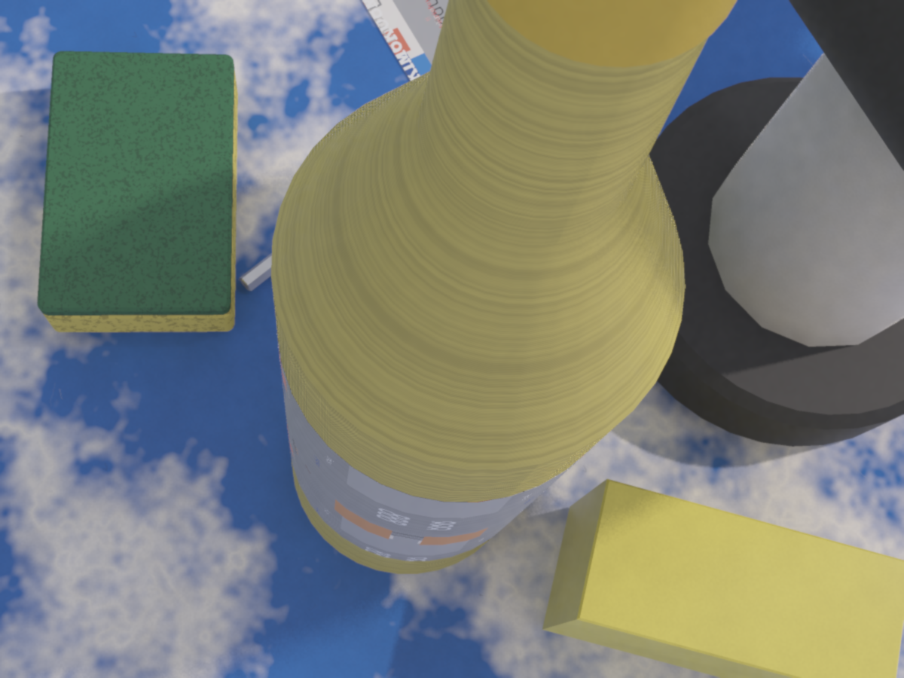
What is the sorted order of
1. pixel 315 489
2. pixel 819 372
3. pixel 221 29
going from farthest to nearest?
1. pixel 221 29
2. pixel 819 372
3. pixel 315 489

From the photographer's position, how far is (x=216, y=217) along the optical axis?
0.384 m

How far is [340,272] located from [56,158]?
229 millimetres

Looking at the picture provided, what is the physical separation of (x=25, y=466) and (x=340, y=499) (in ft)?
0.470

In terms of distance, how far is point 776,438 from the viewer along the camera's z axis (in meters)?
0.398

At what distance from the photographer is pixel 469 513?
25.6cm

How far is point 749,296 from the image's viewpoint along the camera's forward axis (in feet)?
1.234

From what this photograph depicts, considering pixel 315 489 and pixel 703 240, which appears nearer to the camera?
pixel 315 489

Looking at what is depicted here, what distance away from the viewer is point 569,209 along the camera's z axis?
0.154 metres

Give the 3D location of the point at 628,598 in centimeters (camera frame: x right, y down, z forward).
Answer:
(5.0, 7.3, 33.4)

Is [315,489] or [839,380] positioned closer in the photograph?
[315,489]

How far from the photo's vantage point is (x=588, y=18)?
0.367ft

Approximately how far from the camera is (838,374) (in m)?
0.381

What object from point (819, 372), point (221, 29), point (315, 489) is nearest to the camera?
point (315, 489)

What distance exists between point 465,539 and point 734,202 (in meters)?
0.140

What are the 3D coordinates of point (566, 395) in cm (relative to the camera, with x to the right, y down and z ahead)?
(1.9, 0.9, 19.4)

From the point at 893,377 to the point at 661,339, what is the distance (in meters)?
0.206

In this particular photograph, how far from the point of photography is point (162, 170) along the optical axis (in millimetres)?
387

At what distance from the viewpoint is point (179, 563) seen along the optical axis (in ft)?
1.236

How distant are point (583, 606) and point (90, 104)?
0.225m

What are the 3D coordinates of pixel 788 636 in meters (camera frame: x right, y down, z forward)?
(0.095, 0.084, 0.336)

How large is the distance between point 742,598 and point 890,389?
0.305ft
